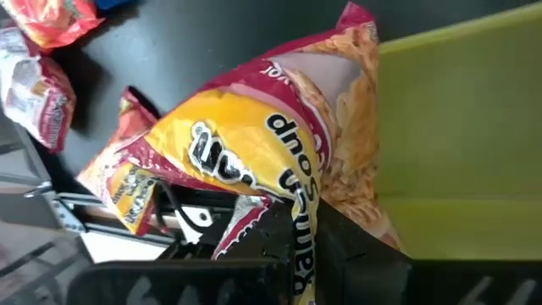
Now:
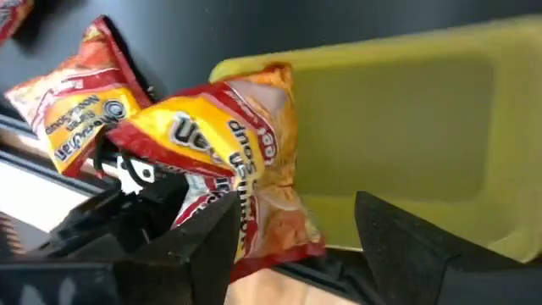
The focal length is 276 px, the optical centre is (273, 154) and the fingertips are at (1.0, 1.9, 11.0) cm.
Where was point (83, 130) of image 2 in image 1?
[141, 193]
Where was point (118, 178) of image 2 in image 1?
[180, 228]
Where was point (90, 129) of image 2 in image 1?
[145, 190]
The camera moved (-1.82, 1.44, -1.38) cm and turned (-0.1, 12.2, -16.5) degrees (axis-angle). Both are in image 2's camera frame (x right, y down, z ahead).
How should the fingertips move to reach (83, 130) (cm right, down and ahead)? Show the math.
In image 1: (141, 193)
Lens distortion: small
Without the rotation = (141, 193) rotated by (0.1, -12.2, 16.5) degrees = (53, 144)
Disparity in x = 53 − 83 = -30 px
Pixels from centre = 53 − 273 = -220 px
Depth = (focal length × move right − pixels from centre × move ahead) ÷ disparity = (276 × (-1.82) − (-220) × (-1.38)) ÷ (-30) = (-502.32 − 303.6) ÷ (-30) = -805.92 ÷ (-30) = 26.9 cm
Right of the camera ≈ -18.8 cm
Down from the camera ≈ -2.4 cm
Offset = (right, down, depth) − fingertips = (-18.8, -2.4, 26.9) − (1.0, 1.9, 11.0) = (-19.8, -4.3, 15.9) cm
Would the fingertips close on that exact spot? no
